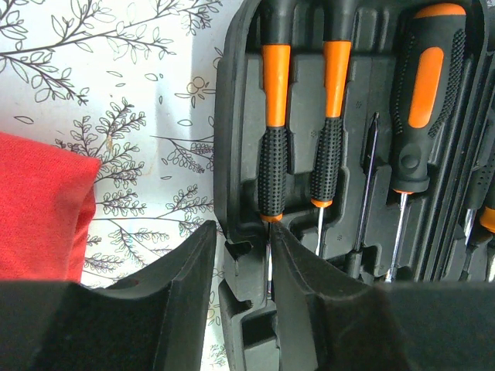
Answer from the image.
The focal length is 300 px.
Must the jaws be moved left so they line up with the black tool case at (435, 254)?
No
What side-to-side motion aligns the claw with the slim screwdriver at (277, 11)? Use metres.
0.014 metres right
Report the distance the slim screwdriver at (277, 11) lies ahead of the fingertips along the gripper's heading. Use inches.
1.4 inches
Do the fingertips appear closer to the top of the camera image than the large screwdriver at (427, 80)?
No
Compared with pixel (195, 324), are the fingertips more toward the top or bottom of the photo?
Top
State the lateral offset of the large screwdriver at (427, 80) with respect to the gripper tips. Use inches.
3.3 inches right
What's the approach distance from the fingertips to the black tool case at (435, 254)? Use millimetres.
14 millimetres
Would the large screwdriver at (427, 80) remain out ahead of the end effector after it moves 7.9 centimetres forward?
No
